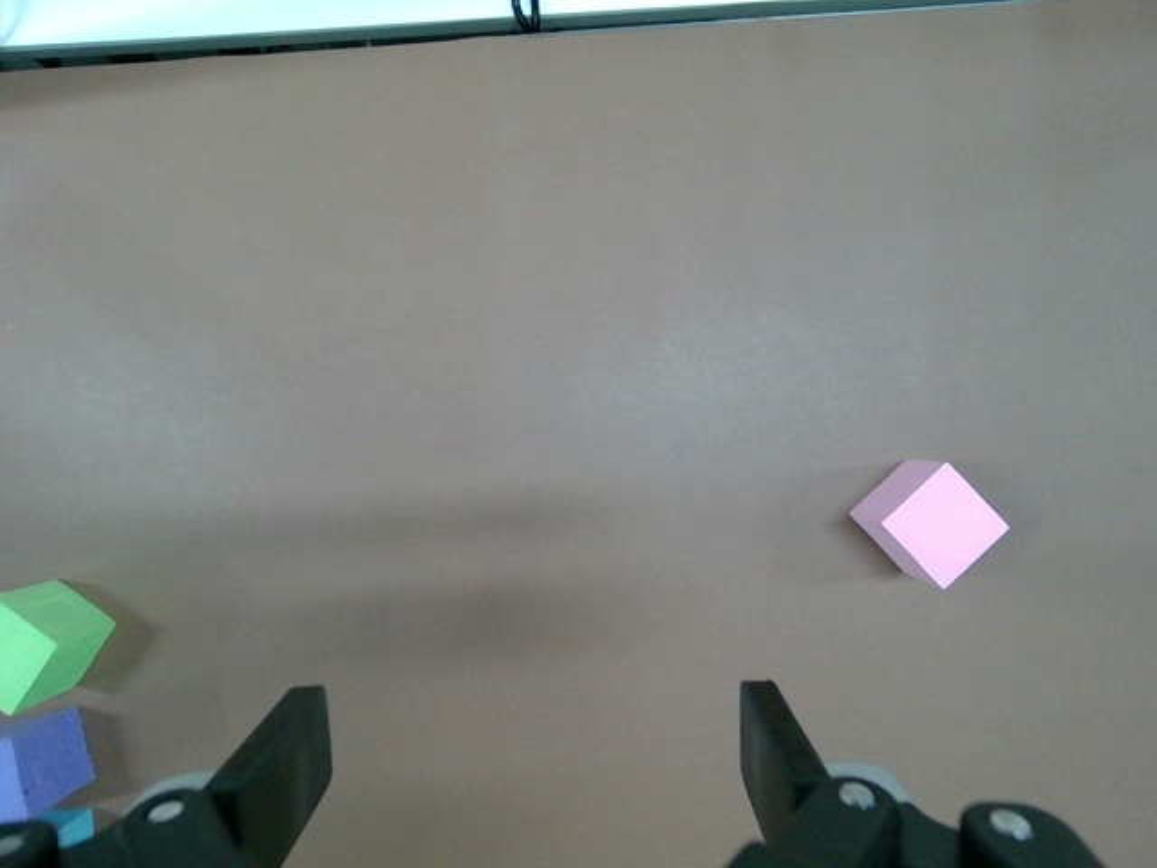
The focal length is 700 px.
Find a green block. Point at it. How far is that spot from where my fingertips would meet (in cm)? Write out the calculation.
Where the fingertips would meet: at (536, 691), depth: about 16.4 cm
Green block: at (47, 646), depth: about 48.1 cm
Ahead = object depth - fingertip depth = 48.1 - 16.4 = 31.7 cm
Right of the fingertips: about -36.1 cm
Down from the fingertips: about 8.6 cm
Straight-line distance = sqrt(ahead^2 + right^2 + down^2) = sqrt(31.7^2 + (-36.1)^2 + 8.6^2) = 48.8 cm
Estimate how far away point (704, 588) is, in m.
0.520
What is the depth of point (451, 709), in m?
0.529
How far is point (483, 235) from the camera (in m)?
0.530
